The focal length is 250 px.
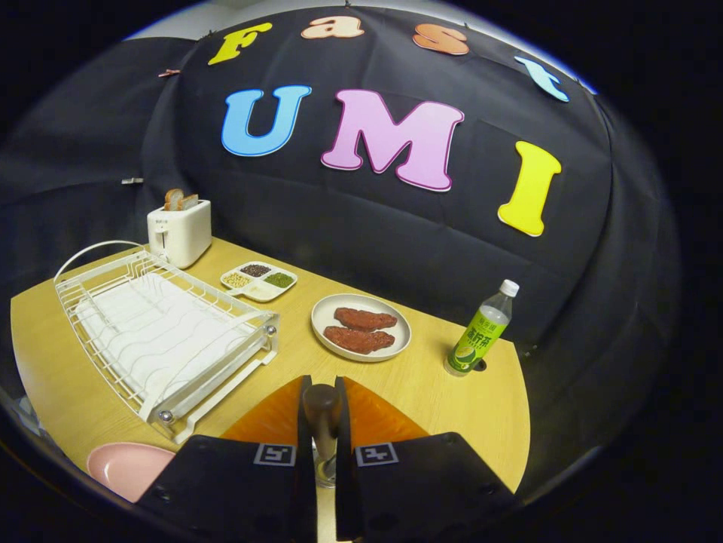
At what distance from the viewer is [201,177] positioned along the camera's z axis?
662 millimetres

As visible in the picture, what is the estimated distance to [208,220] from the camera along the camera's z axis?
1.959 feet

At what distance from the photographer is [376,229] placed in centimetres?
63.7

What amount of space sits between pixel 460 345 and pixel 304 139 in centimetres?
66.8

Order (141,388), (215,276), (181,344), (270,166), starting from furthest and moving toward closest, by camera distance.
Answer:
(270,166)
(215,276)
(181,344)
(141,388)

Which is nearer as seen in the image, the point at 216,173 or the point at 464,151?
the point at 464,151

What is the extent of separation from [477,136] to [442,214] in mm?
279

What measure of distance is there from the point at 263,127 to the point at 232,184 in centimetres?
22.9

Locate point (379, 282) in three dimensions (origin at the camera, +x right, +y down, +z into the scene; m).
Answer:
(0.050, 0.035, 0.690)

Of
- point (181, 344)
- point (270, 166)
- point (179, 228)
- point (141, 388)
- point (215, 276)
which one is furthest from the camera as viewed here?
point (270, 166)

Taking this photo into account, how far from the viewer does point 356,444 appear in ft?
0.222

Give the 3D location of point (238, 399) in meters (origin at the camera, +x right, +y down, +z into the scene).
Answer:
(-0.157, 0.195, 0.255)

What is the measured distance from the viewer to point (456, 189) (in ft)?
1.864

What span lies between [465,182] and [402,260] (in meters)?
0.296

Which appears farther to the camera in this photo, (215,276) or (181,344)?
(215,276)

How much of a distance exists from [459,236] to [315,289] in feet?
1.328

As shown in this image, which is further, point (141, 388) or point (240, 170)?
point (240, 170)

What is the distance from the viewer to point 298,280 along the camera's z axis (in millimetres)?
602

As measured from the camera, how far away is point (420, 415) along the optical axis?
0.298m

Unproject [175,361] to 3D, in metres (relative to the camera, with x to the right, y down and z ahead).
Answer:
(-0.266, 0.151, 0.261)

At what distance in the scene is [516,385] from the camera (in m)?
0.388

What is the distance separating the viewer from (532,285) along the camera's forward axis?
63.3cm

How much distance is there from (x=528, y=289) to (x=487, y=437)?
541mm
